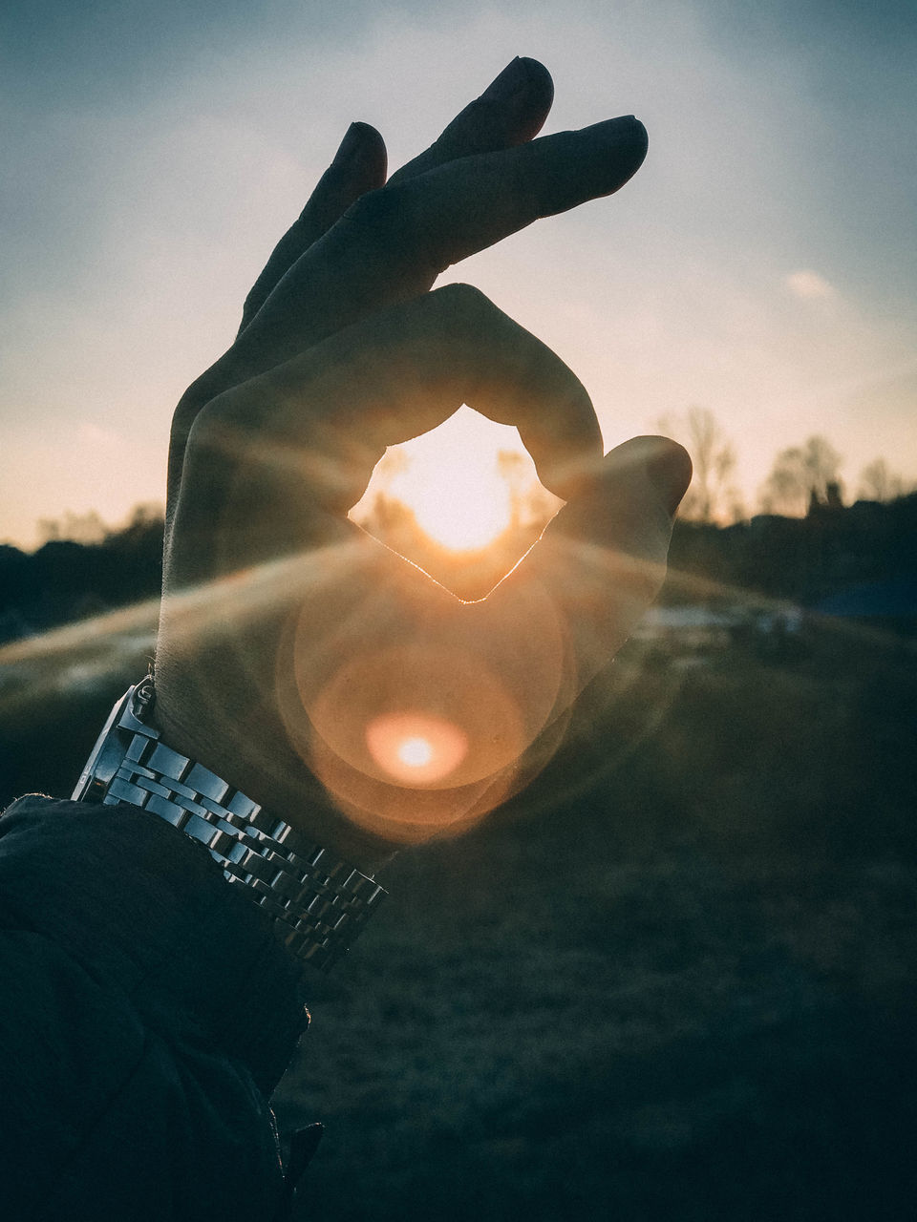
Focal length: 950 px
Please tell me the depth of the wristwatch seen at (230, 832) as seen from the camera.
181 millimetres.
